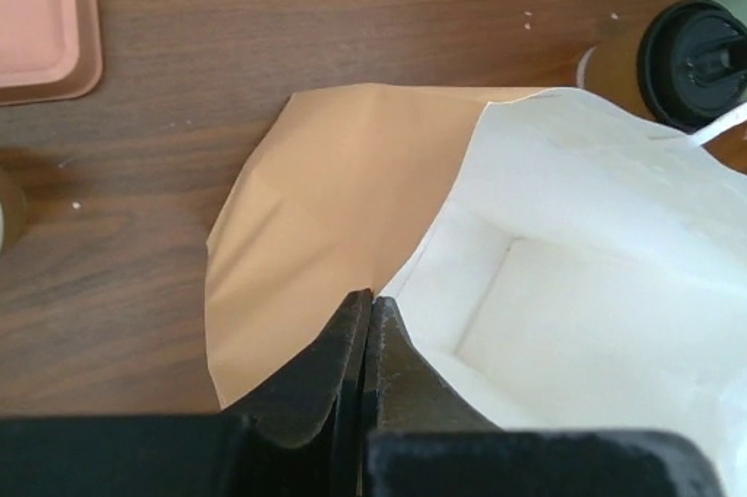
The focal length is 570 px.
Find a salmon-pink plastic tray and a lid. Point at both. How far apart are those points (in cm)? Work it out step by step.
Salmon-pink plastic tray: pixel (13, 29), depth ≈ 31.4 cm
Lid: pixel (695, 58), depth ≈ 37.0 cm
Difference in the image plane ≈ 41.1 cm
Depth difference = 37.0 − 31.4 = 5.6 cm
Distance = √(difference in the image plane² + depth difference²) = √(41.1² + 5.6²) = 41.5 cm
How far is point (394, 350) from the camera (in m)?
0.101
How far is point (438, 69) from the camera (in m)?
0.421
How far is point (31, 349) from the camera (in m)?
0.349
